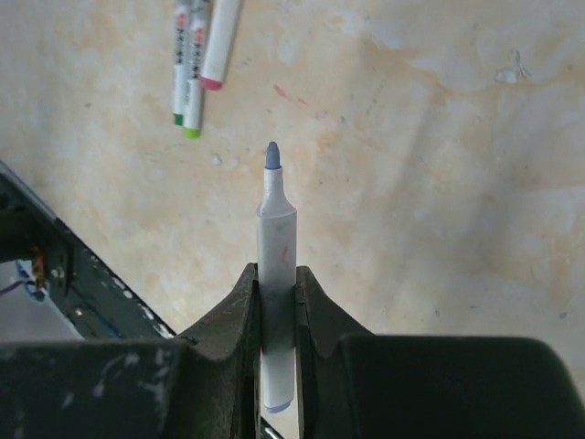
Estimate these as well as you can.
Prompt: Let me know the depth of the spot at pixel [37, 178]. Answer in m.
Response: 0.413 m

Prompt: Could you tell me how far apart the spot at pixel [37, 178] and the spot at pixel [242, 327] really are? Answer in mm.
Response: 443 mm

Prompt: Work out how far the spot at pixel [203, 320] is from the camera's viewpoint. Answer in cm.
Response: 9.0 cm

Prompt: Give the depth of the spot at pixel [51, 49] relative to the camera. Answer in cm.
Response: 33.5 cm

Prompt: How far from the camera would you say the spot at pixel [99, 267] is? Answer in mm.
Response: 367 mm

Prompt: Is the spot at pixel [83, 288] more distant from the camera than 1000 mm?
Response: no

